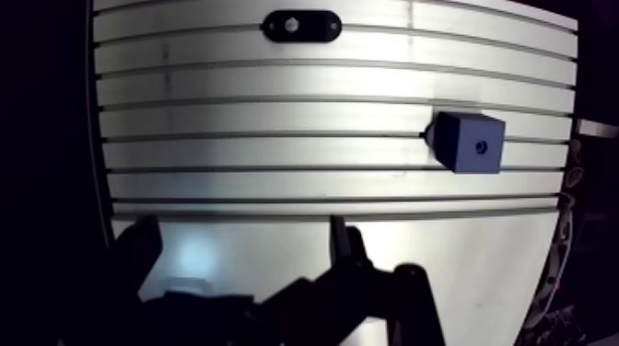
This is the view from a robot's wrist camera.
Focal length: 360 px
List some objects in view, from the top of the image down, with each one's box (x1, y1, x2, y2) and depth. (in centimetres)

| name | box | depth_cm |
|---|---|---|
| black oval plate | [261, 10, 342, 42] | 43.3 |
| blue block | [426, 112, 505, 174] | 42.8 |

